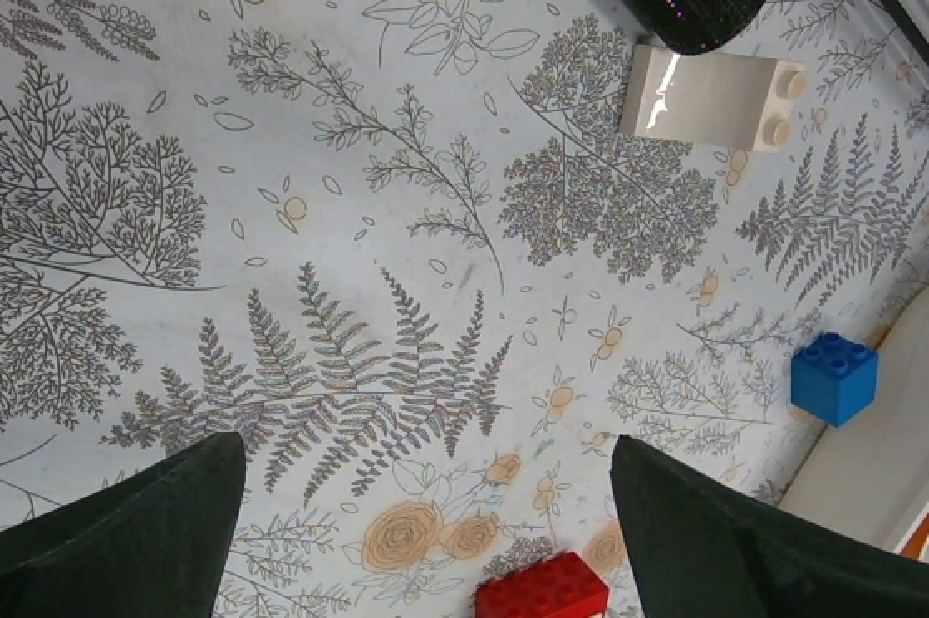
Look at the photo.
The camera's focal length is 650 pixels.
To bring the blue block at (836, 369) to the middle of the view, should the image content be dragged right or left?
Left.
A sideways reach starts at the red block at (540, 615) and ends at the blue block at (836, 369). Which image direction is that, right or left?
Right.
